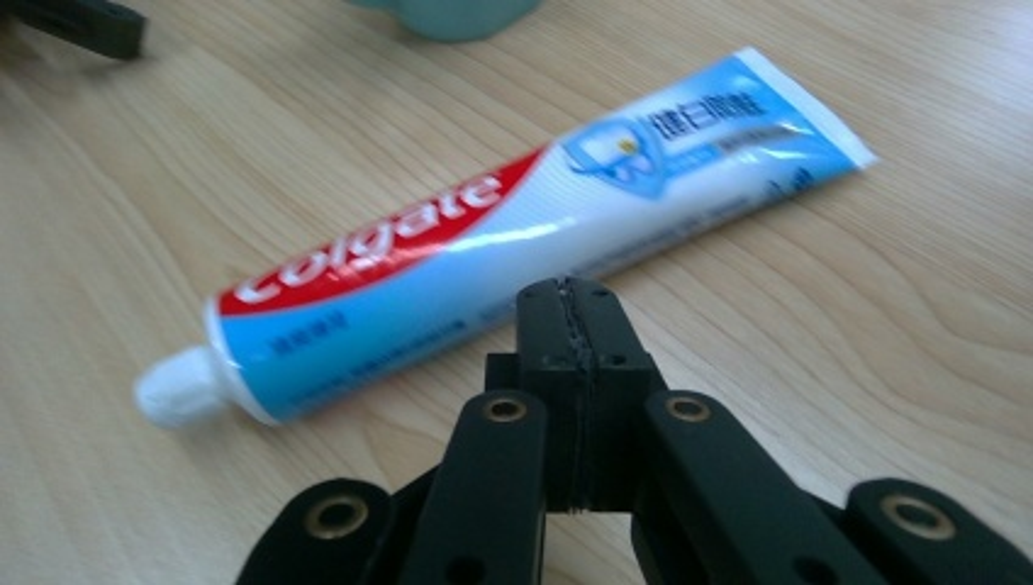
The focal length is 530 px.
Teleop here, how wide is the toothpaste tube so I can set the jaws? Give it in m. 0.034 metres
Determine the length of the toothpaste tube. Give it in m. 0.220 metres
